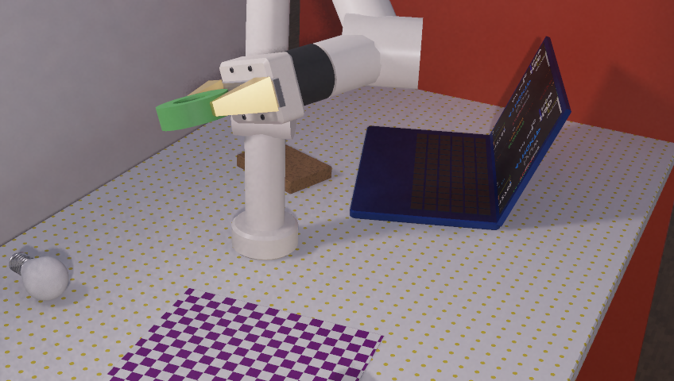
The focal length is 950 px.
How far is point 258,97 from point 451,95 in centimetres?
103.1

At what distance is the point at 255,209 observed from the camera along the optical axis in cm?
119.9

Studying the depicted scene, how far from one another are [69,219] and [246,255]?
0.865 feet

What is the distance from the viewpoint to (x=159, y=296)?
1133 mm

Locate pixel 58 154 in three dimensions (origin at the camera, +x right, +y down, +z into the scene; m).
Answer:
(-0.413, -0.054, 1.410)

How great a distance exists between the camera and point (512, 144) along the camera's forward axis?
1397 millimetres

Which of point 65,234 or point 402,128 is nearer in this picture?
point 65,234

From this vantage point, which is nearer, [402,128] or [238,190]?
[238,190]

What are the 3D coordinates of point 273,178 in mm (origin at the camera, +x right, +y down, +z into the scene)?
(-78, -15, 1180)

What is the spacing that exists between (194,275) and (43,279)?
183 millimetres

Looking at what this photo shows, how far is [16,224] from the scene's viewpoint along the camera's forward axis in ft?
4.475

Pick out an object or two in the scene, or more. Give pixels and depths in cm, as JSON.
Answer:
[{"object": "bulb", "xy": [40, 275], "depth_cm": 108.7}]

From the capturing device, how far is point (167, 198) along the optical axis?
1356 mm

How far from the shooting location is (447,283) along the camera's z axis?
3.873 feet

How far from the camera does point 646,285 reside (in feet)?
5.648

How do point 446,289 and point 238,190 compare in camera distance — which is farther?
point 238,190

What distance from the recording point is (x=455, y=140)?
5.056ft

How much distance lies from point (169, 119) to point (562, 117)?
623mm
